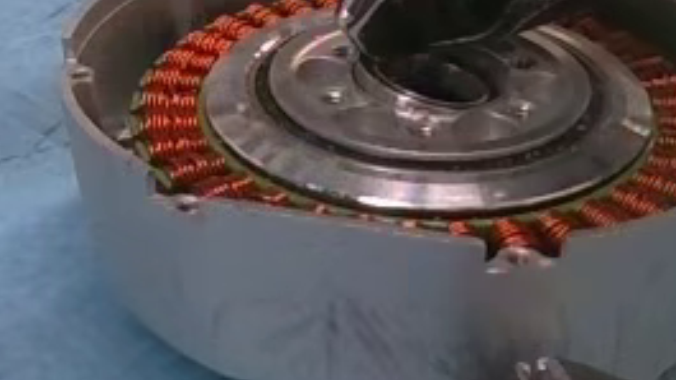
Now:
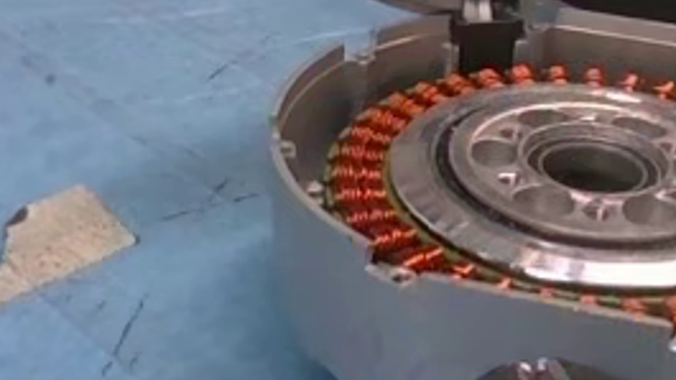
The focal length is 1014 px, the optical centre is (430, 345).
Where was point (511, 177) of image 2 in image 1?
[335, 96]
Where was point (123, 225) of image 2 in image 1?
out of view
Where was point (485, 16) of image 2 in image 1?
out of view
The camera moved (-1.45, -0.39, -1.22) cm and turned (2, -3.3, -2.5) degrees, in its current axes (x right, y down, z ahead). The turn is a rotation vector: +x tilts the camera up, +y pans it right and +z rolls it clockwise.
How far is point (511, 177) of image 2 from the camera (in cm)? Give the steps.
Same point in image 1: (335, 96)
Lens distortion: small
Without the rotation = (335, 96) rotated by (-2, 3.3, 2.5) degrees = (404, 131)
Shift in x = 404 - 511 = -107 px
Pixels from centre = 404 - 430 = -26 px
Depth = (focal length * move right - pixels from centre * move ahead) / shift = (1014 * (-1.45) - (-26) * (-1.22)) / (-107) = (-1470.3 - 31.72) / (-107) = -1502.02 / (-107) = 14.0 cm
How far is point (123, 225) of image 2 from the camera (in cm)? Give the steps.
Same point in image 1: out of view, so can't triangulate
Depth by eye: about 18.1 cm
